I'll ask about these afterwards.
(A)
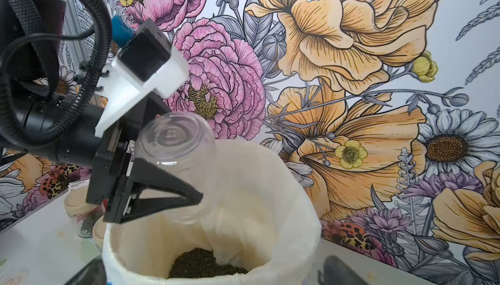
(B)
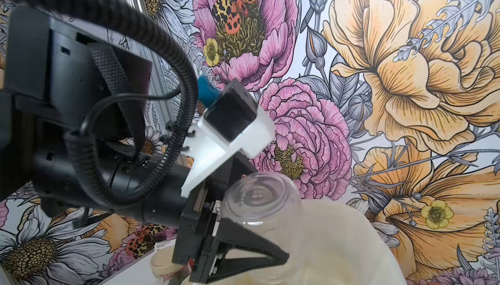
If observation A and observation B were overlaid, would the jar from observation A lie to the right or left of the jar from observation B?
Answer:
left
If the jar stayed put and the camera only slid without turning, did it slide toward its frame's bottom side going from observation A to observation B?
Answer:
no
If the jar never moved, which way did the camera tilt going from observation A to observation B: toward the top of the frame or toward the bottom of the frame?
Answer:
toward the top of the frame
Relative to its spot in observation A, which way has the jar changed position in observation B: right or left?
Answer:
right
